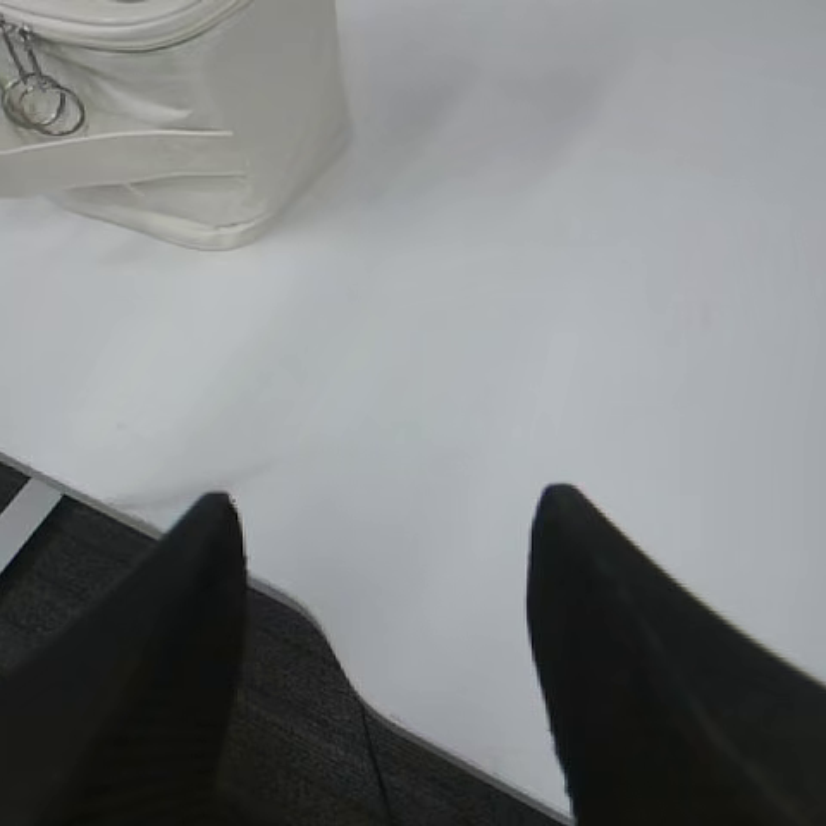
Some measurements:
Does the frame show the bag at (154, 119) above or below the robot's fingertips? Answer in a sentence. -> The bag at (154, 119) appears above the robot's fingertips in the frame.
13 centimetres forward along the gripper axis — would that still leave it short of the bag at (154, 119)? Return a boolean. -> true
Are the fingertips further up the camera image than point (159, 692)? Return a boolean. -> True.
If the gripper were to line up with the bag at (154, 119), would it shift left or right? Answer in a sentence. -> Relative to the end effector, the bag at (154, 119) falls on the left.
